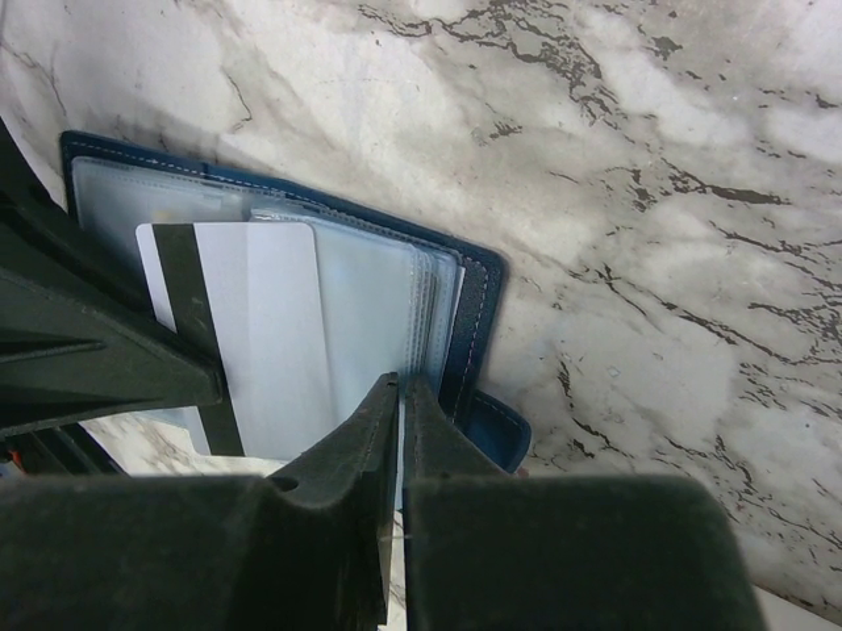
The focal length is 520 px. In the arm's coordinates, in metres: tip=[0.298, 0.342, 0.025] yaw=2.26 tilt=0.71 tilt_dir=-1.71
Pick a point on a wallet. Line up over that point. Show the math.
Wallet: pixel (425, 288)
Spot straight below the gripper: (425, 370)
Offset right in the picture: about 0.006 m
Offset up in the picture: about 0.030 m
Picture right, in the arm's axes = (cos(yaw), sin(yaw)) = (cos(2.26), sin(2.26)) = (-0.636, 0.772)
Picture up, in the arm's axes = (-sin(yaw), cos(yaw)) = (-0.772, -0.636)
Move = offset right * picture right + offset up * picture up = 0.006 * (-0.636, 0.772) + 0.030 * (-0.772, -0.636) = (-0.027, -0.014) m
Target = tip + move = (0.298, 0.342) + (-0.027, -0.014) = (0.271, 0.328) m
Length of the move = sqrt((-0.027)^2 + (-0.014)^2) = 0.030 m
Lined up before the move (within 0.02 m)? 0.030 >= 0.02, so no
